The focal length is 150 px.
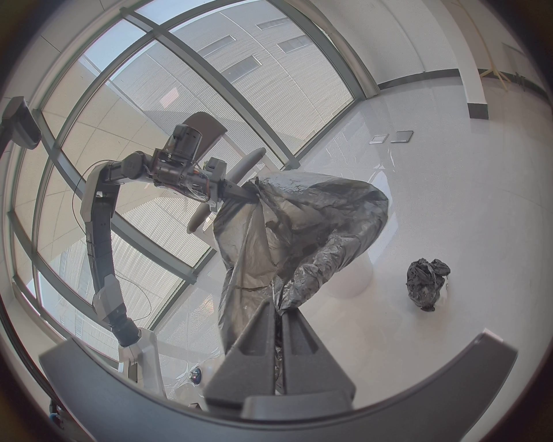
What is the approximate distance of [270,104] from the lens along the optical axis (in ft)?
4.01

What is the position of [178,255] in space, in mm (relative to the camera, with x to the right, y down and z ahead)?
(-953, 331, 1260)

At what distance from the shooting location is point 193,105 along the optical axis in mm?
989

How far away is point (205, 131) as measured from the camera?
643mm

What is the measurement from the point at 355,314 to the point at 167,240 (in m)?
1.51

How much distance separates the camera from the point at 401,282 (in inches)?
12.67

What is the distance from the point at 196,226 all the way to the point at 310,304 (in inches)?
18.48

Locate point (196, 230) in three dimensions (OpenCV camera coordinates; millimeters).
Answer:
(-258, 30, 446)

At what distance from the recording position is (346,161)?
0.88m

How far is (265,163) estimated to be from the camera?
0.47m

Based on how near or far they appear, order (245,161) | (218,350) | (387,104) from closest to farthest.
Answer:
(245,161), (218,350), (387,104)

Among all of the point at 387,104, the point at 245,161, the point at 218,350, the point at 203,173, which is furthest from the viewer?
the point at 387,104

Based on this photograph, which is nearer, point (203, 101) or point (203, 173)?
point (203, 173)

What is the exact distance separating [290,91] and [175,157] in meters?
1.65

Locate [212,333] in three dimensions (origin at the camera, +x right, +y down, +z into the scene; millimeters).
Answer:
(-359, 637, 677)

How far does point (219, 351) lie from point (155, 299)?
3.942 feet

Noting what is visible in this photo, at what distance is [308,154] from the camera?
137.1 cm

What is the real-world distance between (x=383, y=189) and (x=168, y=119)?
163.7 centimetres

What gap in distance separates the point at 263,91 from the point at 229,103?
0.38m

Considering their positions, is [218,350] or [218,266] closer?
[218,350]

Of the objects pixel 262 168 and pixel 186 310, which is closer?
pixel 262 168

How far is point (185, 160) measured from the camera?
232mm

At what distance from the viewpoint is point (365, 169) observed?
712 millimetres
